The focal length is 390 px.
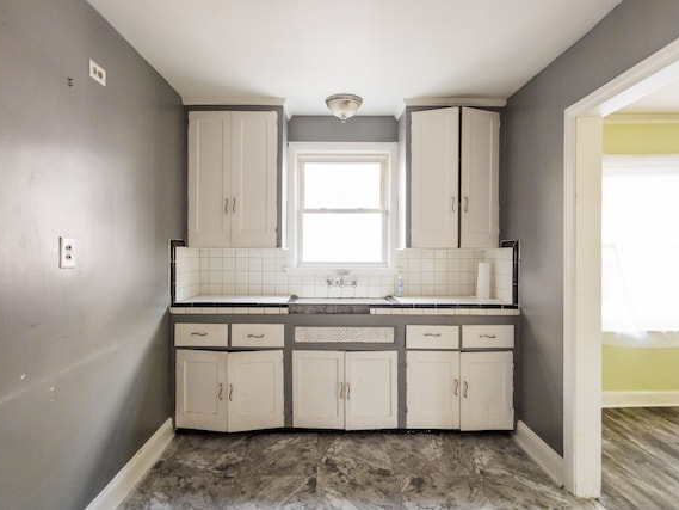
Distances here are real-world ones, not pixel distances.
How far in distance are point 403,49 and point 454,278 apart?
6.30 ft

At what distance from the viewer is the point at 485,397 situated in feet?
9.13

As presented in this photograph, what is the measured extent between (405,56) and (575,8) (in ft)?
2.88

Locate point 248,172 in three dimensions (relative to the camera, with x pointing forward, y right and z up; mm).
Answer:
(2988, -698, 635)

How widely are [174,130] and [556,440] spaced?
3.25 m

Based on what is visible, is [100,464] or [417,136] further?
[417,136]

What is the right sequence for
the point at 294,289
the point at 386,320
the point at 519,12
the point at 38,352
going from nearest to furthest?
the point at 38,352 → the point at 519,12 → the point at 386,320 → the point at 294,289

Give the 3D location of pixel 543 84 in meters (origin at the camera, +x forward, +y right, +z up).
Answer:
(2.43, 1.30, 1.09)

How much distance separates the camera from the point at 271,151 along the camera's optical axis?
2.99 metres

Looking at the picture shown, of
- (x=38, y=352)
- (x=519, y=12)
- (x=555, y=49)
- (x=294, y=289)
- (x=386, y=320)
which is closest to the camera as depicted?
(x=38, y=352)

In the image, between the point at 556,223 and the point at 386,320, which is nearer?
the point at 556,223

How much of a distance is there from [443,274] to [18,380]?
2.86 meters

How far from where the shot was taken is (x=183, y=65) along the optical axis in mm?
2440

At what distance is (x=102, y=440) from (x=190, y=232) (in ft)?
4.97

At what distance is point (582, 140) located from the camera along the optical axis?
6.88 ft

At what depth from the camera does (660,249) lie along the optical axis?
326 cm

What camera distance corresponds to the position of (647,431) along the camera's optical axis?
287 centimetres

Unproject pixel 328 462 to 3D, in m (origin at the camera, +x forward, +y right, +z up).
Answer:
(2.46, -0.07, -1.33)

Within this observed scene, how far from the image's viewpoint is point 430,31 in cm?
202

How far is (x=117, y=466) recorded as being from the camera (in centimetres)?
209

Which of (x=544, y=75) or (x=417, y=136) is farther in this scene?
(x=417, y=136)

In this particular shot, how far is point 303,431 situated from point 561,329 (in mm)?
1893

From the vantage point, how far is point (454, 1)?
1.77 metres
